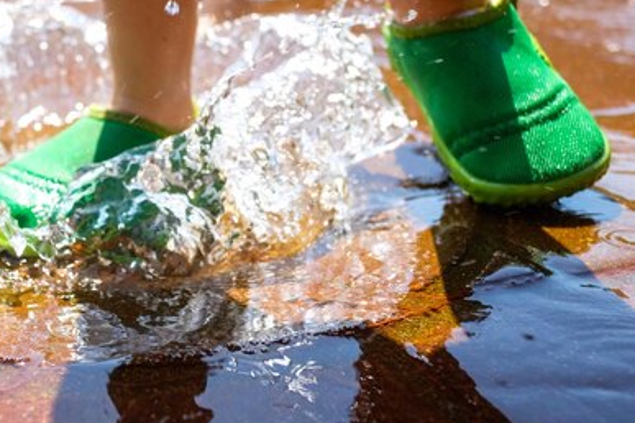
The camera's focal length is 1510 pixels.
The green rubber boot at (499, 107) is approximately 0.068 meters in width.
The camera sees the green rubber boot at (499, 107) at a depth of 0.705 meters.
